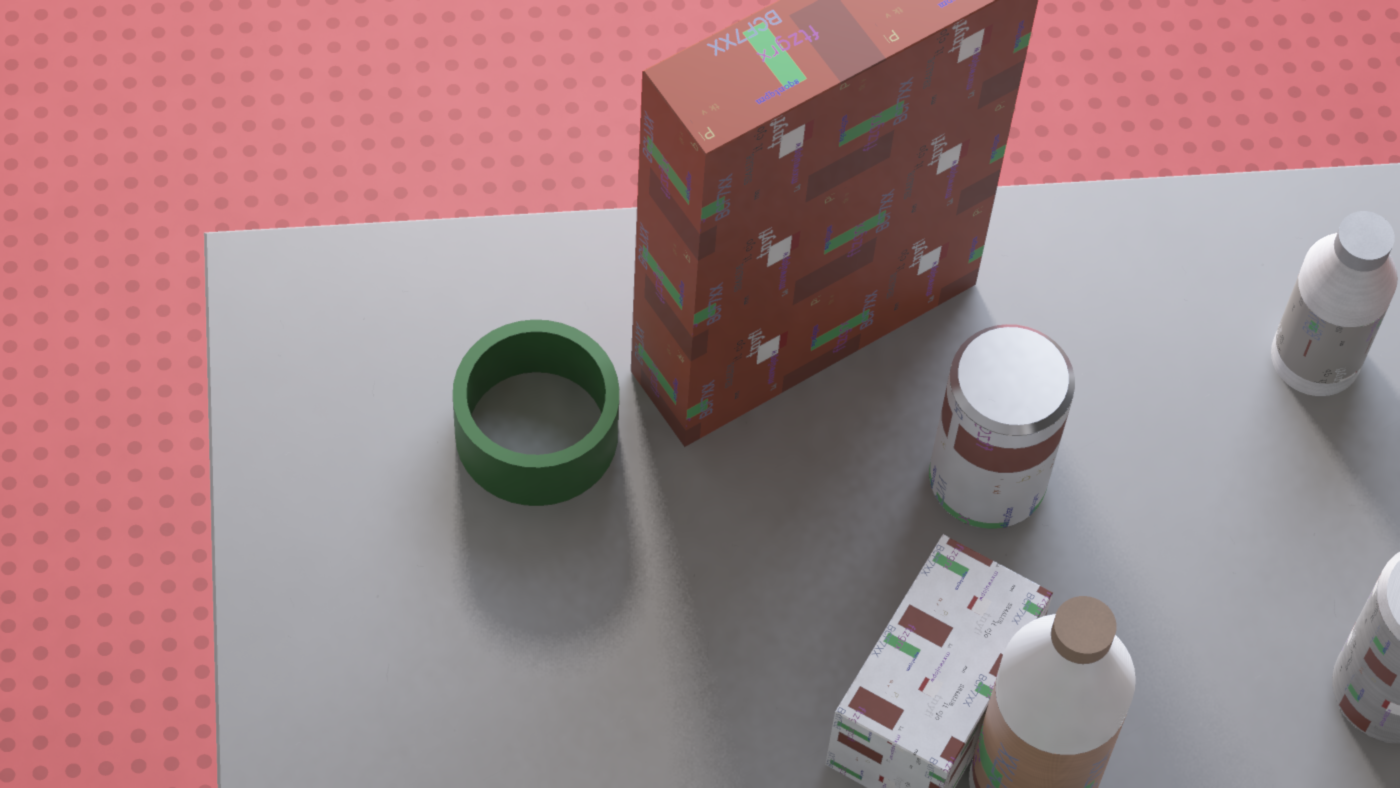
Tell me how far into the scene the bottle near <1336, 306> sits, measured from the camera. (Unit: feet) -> About 6.0 feet.
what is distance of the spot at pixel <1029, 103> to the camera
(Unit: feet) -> About 9.0 feet.
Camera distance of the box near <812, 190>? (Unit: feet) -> About 5.6 feet.
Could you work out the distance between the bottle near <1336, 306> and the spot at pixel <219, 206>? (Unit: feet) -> About 3.7 feet.
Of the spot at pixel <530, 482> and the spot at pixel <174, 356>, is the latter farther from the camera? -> Yes.
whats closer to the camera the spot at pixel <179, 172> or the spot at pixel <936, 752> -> The spot at pixel <936, 752>.
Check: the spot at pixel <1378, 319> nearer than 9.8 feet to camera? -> Yes.
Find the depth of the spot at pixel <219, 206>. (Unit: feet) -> About 8.8 feet.
